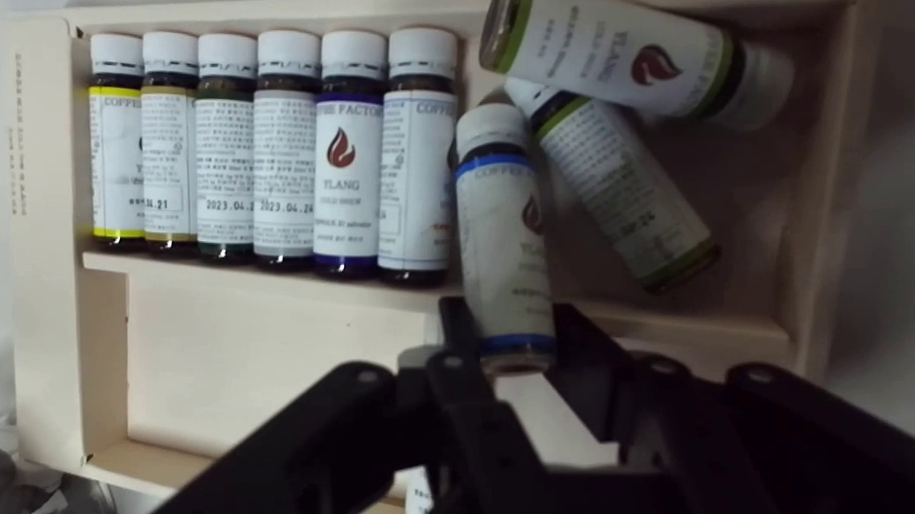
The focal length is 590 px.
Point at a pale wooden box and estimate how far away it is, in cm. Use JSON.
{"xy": [172, 348], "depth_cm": 24.6}
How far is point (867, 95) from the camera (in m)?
0.137
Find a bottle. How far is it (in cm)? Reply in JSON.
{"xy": [593, 45], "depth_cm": 14.0}
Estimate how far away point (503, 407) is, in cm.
10.3
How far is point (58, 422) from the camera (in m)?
0.241
